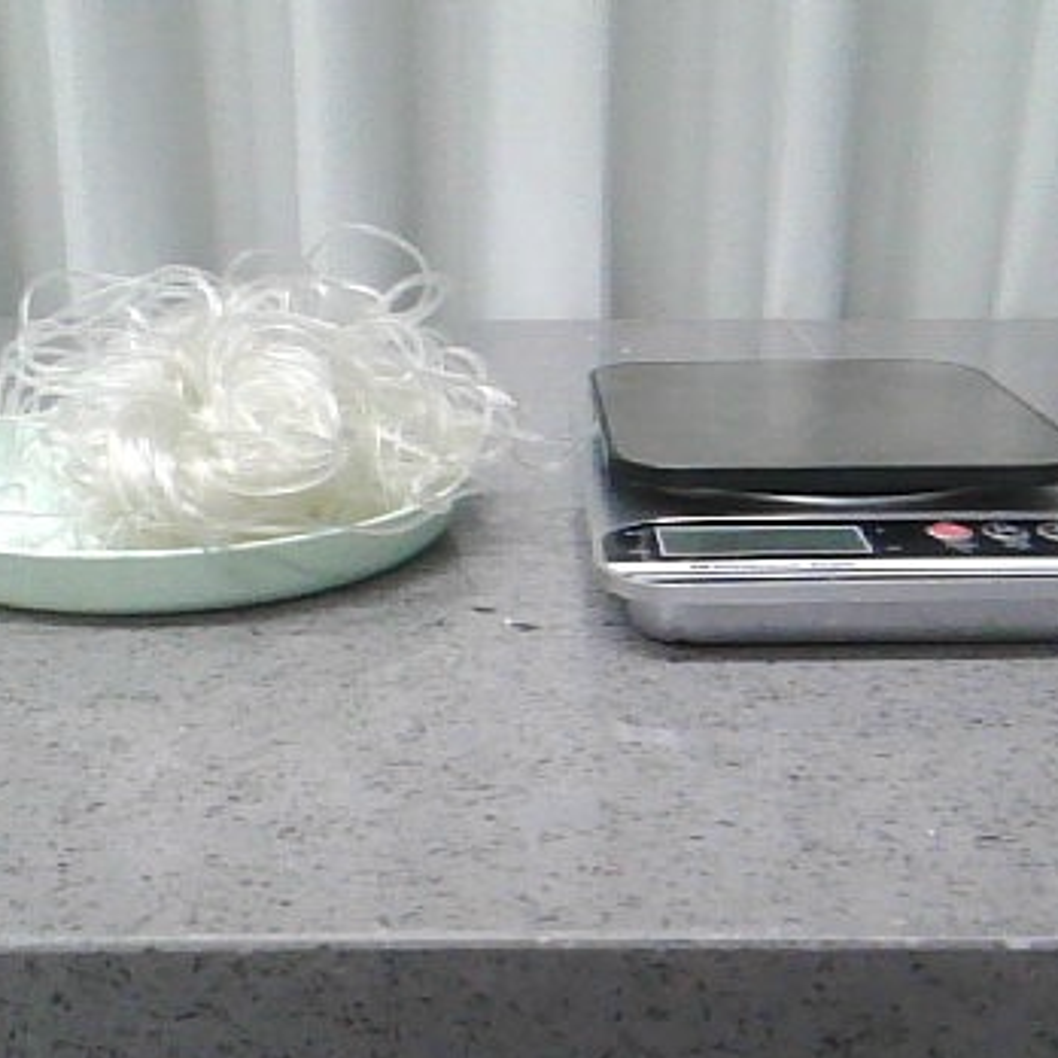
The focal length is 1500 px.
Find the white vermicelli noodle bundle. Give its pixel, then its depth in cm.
(311, 387), 39.6 cm
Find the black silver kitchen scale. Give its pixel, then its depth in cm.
(740, 503), 42.2 cm
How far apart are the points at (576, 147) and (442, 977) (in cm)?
65.6
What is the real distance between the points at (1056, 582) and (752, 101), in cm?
57.7
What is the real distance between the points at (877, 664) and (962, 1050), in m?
0.13
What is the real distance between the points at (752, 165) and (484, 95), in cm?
15.7
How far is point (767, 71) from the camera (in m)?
0.83
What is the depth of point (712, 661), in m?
0.37
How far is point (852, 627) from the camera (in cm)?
37.0
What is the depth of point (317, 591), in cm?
40.8
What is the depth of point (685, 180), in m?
0.89
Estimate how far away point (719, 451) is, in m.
0.89
